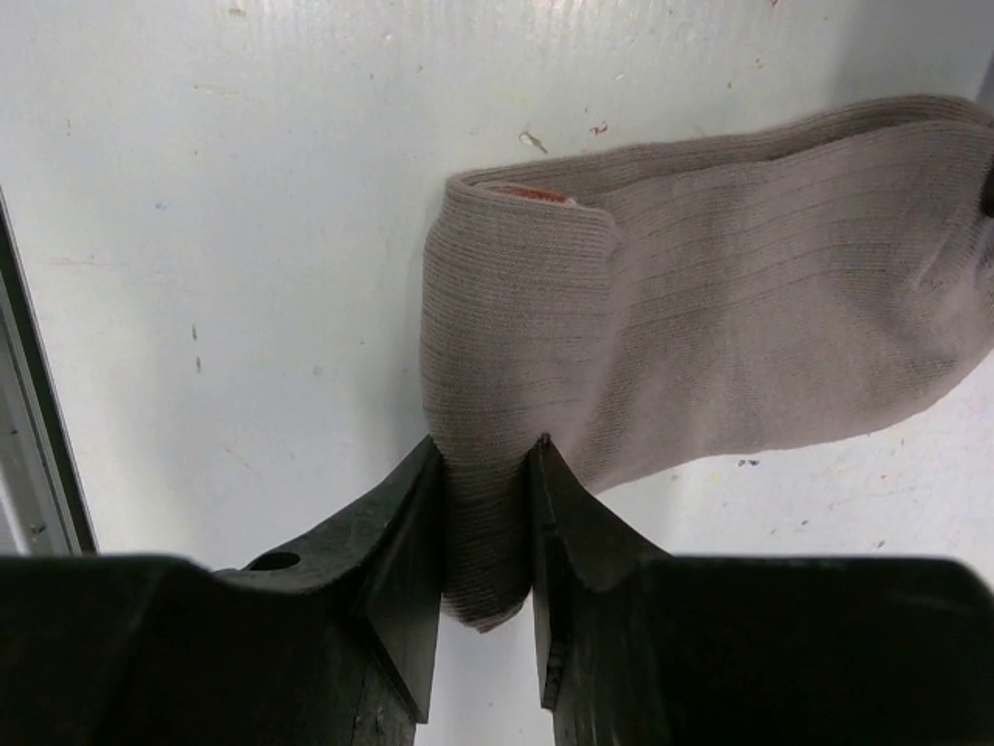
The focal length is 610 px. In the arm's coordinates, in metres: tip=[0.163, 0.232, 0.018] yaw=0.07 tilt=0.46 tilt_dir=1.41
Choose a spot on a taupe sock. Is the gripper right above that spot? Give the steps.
Taupe sock: pixel (781, 288)
Spot straight below the gripper: (487, 445)
Error right in the image ≈ 0.071 m
Error up in the image ≈ 0.036 m
Image right, in the arm's axes = (cos(yaw), sin(yaw)) = (cos(0.07), sin(0.07)) = (0.998, 0.070)
Image up, in the arm's axes = (-sin(yaw), cos(yaw)) = (-0.070, 0.998)
Move = error right × image right + error up × image up = 0.071 × (0.998, 0.070) + 0.036 × (-0.070, 0.998) = (0.068, 0.041) m
Goal = tip + move = (0.163, 0.232) + (0.068, 0.041) = (0.231, 0.273) m
Distance to move = √(0.068² + 0.041²) = 0.079 m
Lined up (within 0.02 m)? 0.079 ≥ 0.02, so no
